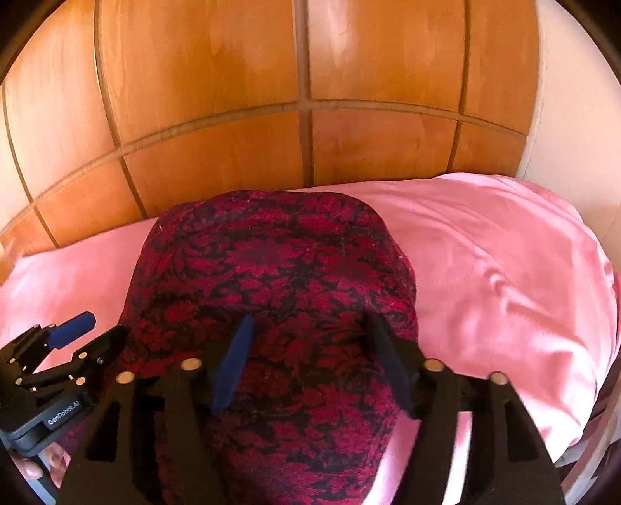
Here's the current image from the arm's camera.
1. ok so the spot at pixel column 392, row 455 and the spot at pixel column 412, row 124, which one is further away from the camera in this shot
the spot at pixel column 412, row 124
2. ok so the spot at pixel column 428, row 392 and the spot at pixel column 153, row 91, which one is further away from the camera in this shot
the spot at pixel column 153, row 91
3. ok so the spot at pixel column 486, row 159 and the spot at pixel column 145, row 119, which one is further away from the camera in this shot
the spot at pixel column 486, row 159
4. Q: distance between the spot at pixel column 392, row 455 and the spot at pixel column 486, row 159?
70.3 cm
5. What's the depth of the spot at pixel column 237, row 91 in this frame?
31.3 cm
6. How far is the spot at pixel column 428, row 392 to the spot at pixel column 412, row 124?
50.1 cm
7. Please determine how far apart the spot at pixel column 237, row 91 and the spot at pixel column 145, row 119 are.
17.8 cm
